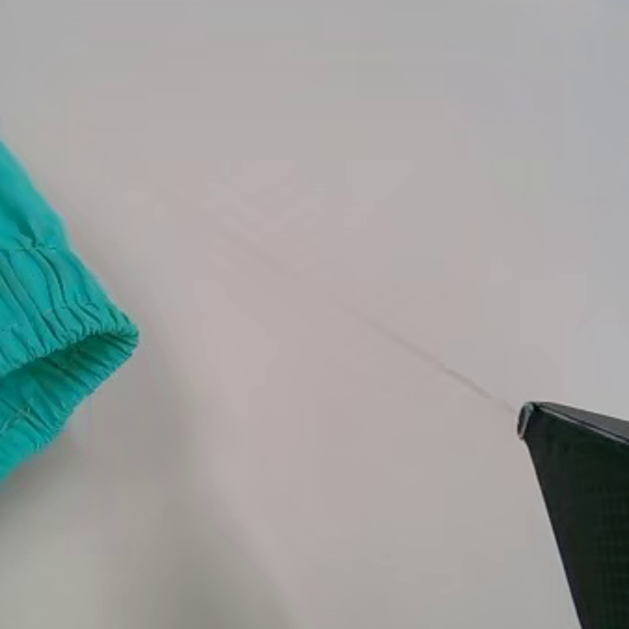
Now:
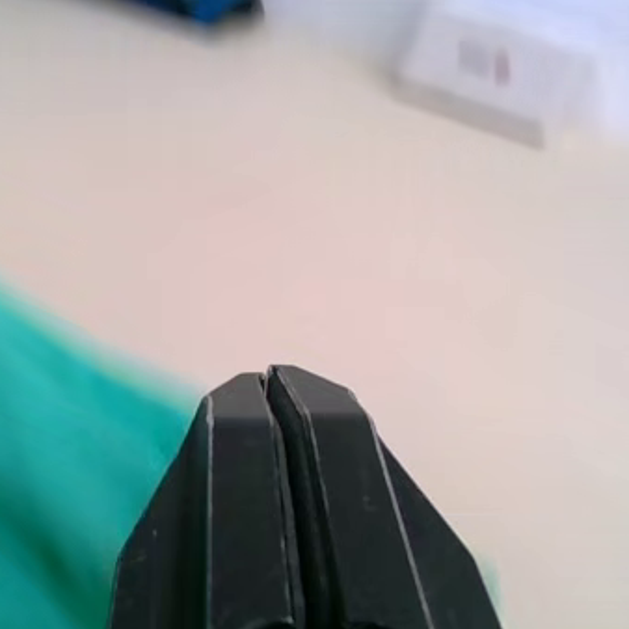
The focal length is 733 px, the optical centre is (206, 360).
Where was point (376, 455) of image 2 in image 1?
on the gripper
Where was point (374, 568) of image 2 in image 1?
on the gripper
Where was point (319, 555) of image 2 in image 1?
on the gripper
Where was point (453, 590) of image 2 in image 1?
on the gripper
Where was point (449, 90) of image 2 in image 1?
out of view
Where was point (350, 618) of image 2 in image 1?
on the gripper
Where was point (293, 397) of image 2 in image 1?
on the gripper
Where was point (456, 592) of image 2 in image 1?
on the gripper
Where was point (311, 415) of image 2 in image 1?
on the gripper
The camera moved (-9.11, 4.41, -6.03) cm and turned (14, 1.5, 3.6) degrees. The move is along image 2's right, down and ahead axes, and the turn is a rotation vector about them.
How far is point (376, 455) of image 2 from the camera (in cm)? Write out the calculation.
Same point in image 1: it moves with the camera, so can't triangulate
Depth by eye ≈ 7.2 cm
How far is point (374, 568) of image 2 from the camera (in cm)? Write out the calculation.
Same point in image 1: it moves with the camera, so can't triangulate
Depth by eye ≈ 6.0 cm
